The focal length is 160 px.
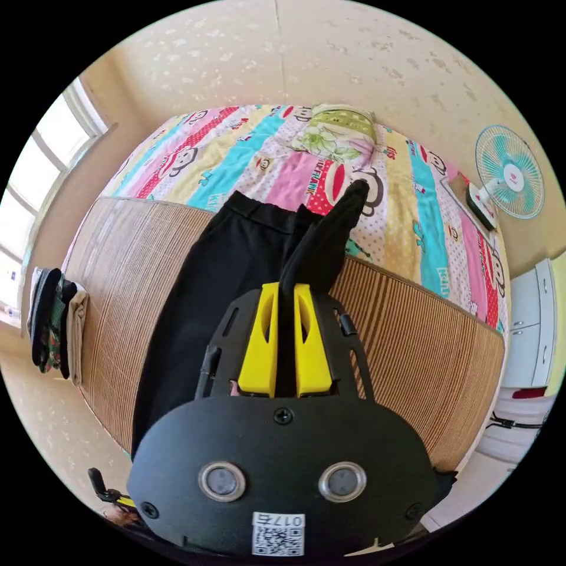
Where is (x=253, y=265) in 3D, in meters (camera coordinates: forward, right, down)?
(0.309, -0.058, -0.047)

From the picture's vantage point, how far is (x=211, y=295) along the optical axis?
0.302 metres

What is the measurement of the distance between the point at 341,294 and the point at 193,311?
0.284 metres

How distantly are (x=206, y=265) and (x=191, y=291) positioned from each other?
61mm

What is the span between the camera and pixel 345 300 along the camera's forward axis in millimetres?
288

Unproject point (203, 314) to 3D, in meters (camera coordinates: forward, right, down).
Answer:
(0.292, -0.154, 0.048)

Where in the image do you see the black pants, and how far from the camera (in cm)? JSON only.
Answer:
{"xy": [224, 283], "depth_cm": 30.7}

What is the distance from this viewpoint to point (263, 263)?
1.009 ft

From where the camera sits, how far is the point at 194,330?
0.282 metres

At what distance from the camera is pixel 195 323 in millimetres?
287

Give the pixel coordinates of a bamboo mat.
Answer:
(407, 342)

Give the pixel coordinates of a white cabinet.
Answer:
[530,324]

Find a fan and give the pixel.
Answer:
(510, 174)

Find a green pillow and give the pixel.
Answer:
(339, 132)

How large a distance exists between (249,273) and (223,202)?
8.75 inches

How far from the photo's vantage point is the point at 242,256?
31.7cm

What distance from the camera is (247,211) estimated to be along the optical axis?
345mm

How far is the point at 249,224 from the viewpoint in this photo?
33.6 cm

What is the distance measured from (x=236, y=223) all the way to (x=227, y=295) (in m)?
0.162

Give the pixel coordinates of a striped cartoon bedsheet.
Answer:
(413, 224)
